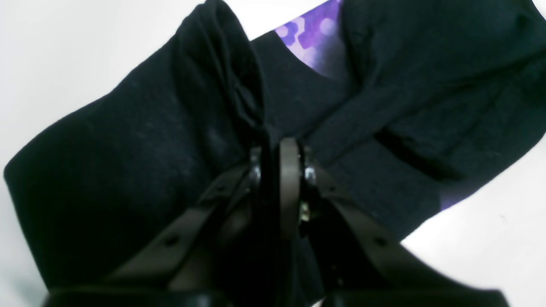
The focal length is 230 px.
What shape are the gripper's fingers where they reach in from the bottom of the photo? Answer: Narrow, tapering upward
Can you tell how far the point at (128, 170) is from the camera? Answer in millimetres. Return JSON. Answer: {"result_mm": 139}
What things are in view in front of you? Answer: Crumpled dark fabric, a white surface and a dark gripper
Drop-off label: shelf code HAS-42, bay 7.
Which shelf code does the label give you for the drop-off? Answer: The label gives the shelf code HAS-42.
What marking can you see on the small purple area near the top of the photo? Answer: Pale round dots
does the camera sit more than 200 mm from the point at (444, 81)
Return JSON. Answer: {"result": false}
